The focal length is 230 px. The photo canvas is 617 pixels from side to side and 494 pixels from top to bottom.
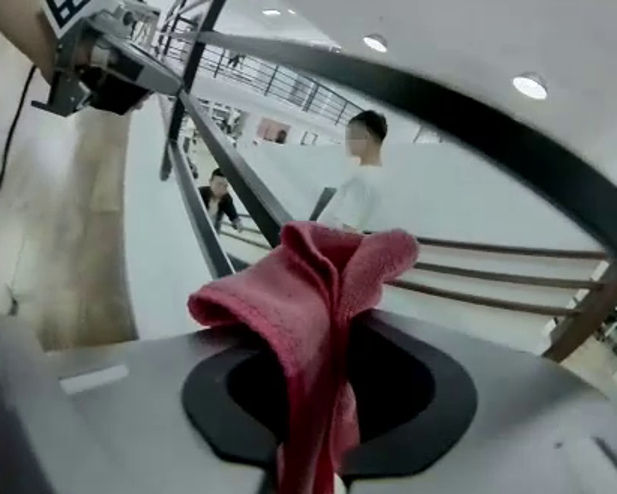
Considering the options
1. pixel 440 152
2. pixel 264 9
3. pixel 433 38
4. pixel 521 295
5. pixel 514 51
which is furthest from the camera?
pixel 264 9

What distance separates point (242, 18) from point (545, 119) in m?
9.71

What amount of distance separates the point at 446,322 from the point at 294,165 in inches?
78.40

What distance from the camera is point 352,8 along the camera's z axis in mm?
3053

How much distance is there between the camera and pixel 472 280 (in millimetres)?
1194

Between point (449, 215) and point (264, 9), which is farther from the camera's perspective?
point (264, 9)

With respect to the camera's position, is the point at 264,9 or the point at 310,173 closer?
the point at 310,173

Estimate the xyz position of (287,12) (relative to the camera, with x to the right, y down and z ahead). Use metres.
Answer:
(-0.916, -7.049, 4.769)

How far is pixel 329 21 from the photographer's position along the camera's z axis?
344.9 centimetres

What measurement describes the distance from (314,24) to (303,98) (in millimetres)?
1911

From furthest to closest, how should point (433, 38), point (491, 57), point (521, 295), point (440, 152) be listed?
1. point (433, 38)
2. point (491, 57)
3. point (440, 152)
4. point (521, 295)

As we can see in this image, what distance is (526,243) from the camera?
94.5 centimetres

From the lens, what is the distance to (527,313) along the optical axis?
0.97 meters

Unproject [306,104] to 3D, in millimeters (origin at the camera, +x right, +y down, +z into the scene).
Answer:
(-119, -3684, 5194)

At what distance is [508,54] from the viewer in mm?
2171

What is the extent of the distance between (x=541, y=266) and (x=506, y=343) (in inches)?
19.33

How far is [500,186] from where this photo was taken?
1018 millimetres

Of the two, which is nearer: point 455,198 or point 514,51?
point 455,198

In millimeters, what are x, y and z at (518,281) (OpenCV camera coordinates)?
(1169, 255, 995)

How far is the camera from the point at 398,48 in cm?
394.3

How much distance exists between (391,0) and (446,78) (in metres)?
2.54

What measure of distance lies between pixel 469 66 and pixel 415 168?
4583mm

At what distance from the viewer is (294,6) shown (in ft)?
9.78
